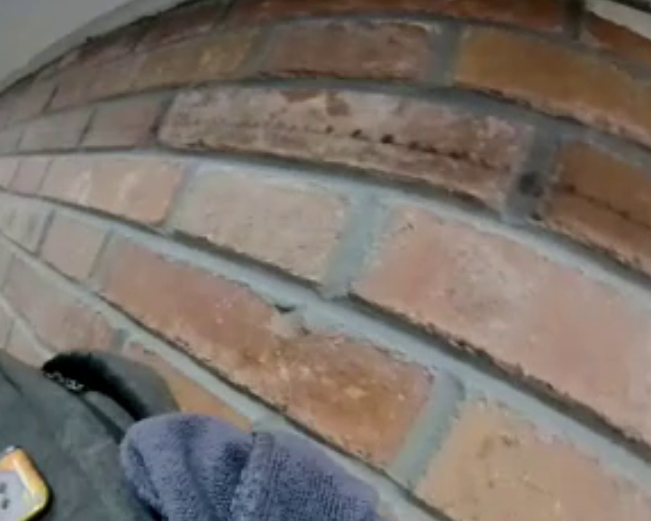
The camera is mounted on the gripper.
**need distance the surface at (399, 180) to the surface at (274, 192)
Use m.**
roughly 0.062 meters

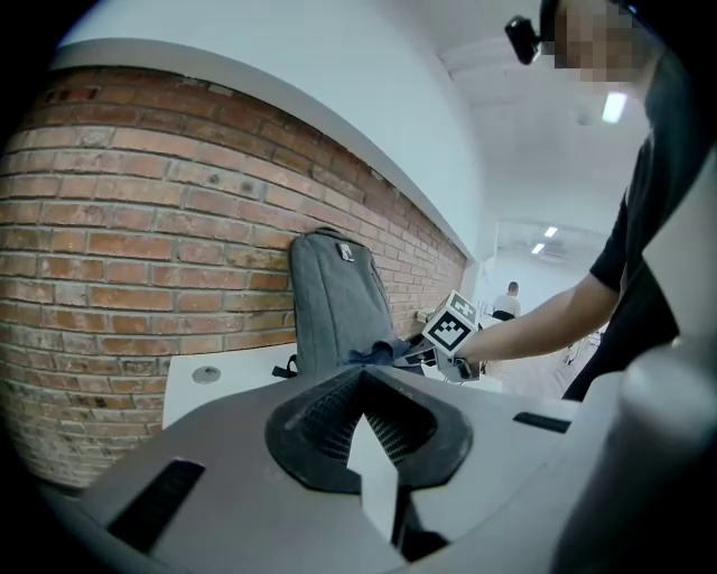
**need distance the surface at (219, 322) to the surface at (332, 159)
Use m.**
roughly 0.587 meters

